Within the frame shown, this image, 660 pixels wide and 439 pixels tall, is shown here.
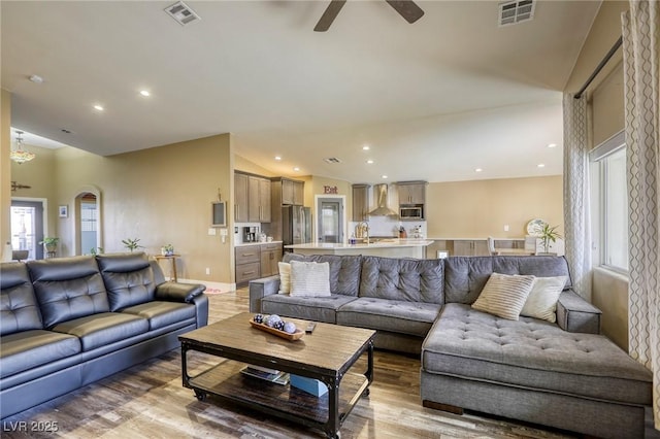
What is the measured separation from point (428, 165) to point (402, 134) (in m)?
2.13

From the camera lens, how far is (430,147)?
6.26 meters

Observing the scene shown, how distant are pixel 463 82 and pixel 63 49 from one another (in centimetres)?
458

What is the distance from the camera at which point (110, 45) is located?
3.30 meters

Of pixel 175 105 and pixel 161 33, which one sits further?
pixel 175 105

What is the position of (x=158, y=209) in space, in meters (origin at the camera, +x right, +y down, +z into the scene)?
(-3.68, -0.21, 6.64)

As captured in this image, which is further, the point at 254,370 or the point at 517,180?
the point at 517,180

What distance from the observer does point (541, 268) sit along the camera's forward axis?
9.55ft

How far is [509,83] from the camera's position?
12.1ft

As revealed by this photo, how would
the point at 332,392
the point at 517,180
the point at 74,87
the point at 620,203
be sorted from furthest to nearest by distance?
the point at 517,180
the point at 74,87
the point at 620,203
the point at 332,392

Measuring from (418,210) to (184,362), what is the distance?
7.70 metres

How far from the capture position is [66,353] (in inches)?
84.7

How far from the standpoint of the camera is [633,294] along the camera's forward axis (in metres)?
1.85

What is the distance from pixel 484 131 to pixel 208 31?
4.50 meters

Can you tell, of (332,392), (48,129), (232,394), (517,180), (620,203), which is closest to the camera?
(332,392)

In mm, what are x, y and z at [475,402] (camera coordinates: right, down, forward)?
(907, 1138, 1922)

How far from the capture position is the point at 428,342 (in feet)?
6.79

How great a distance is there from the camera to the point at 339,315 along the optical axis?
3.03 m

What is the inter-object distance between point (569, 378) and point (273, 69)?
377 centimetres

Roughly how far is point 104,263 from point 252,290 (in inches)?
58.1

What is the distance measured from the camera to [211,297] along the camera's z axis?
17.4 feet

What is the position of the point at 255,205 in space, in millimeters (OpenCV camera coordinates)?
(-1718, -320, 7105)
